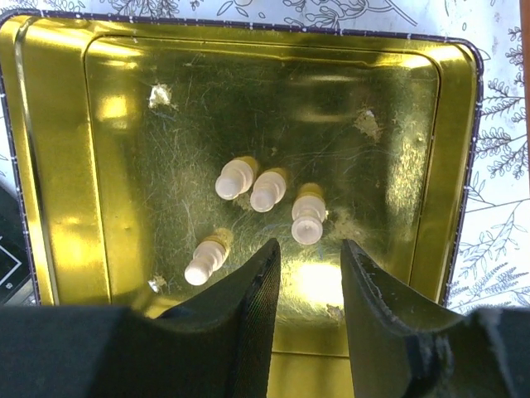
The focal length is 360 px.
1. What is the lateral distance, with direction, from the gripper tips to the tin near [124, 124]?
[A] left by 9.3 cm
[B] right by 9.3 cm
[A] left by 9.3 cm
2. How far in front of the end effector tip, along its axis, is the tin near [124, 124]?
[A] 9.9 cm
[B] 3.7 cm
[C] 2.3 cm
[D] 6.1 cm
[D] 6.1 cm
